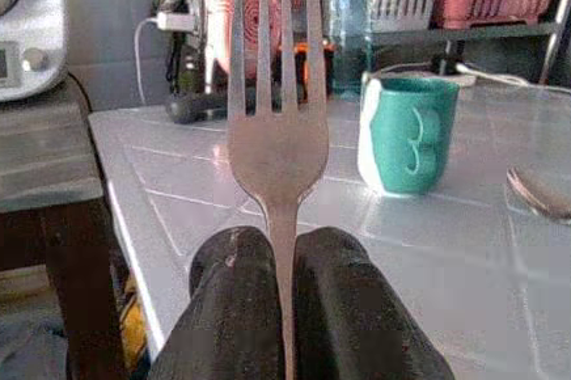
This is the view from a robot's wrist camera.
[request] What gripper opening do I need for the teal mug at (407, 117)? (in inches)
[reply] 2.9
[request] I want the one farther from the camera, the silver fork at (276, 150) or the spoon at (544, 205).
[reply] spoon
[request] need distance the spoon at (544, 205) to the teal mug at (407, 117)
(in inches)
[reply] 5.1
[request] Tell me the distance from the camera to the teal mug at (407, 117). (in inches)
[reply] 16.6
